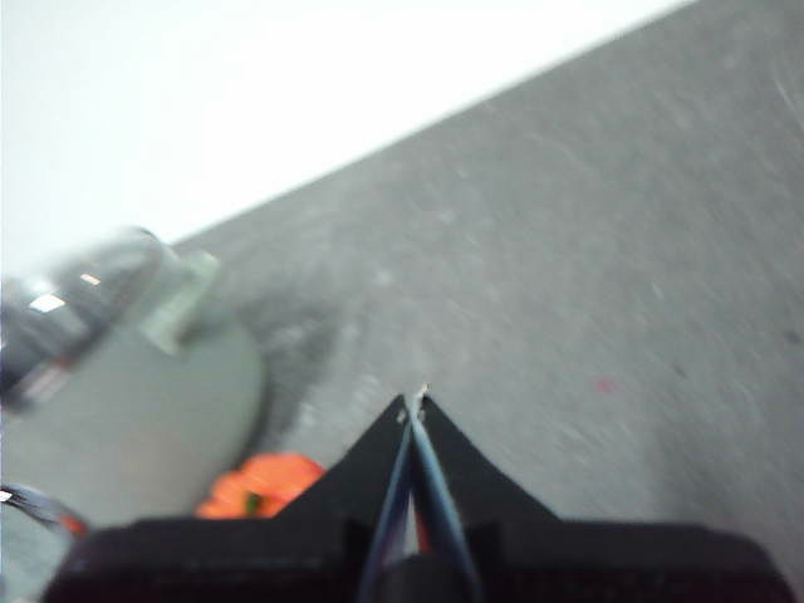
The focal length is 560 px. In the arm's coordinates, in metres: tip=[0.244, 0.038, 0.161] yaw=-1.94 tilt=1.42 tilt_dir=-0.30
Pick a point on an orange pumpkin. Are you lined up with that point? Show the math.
Orange pumpkin: pixel (255, 490)
Where the gripper would land if it went straight down: below the picture
Error right in the picture: about -0.127 m
Error up in the picture: about 0.095 m
Picture right, in the arm's axes = (cos(yaw), sin(yaw)) = (cos(-1.94), sin(-1.94)) = (-0.361, -0.933)
Picture up, in the arm's axes = (-sin(yaw), cos(yaw)) = (0.933, -0.361)
Move = error right * picture right + error up * picture up = -0.127 * (-0.361, -0.933) + 0.095 * (0.933, -0.361) = (0.134, 0.084) m
Target = tip + move = (0.244, 0.038) + (0.134, 0.084) = (0.378, 0.122) m
Distance to move = sqrt(0.134^2 + 0.084^2) = 0.158 m
Lined up (within 0.02 m)? 0.158 >= 0.02, so no
